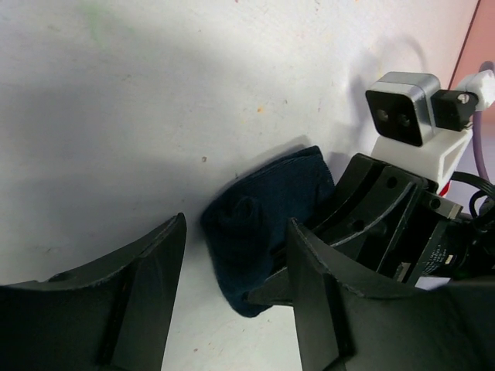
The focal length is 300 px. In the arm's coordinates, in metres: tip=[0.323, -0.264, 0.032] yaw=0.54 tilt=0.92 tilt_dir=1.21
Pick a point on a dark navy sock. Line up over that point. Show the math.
Dark navy sock: pixel (244, 222)
Where the gripper would land: (213, 212)
Gap right in the picture ≈ 0.012 m
Gap up in the picture ≈ -0.005 m
Picture right, in the arm's axes = (cos(yaw), sin(yaw)) = (cos(0.54), sin(0.54)) = (0.858, 0.514)
Picture up, in the arm's axes = (-sin(yaw), cos(yaw)) = (-0.514, 0.858)
Move = gap right × picture right + gap up × picture up = 0.012 × (0.858, 0.514) + (-0.005) × (-0.514, 0.858) = (0.013, 0.002) m
Target = tip + move = (0.323, -0.264) + (0.013, 0.002) = (0.336, -0.262) m
Length of the move = √(0.013² + 0.002²) = 0.013 m
Lined up before moving (within 0.02 m)? 0.013 < 0.02, so yes
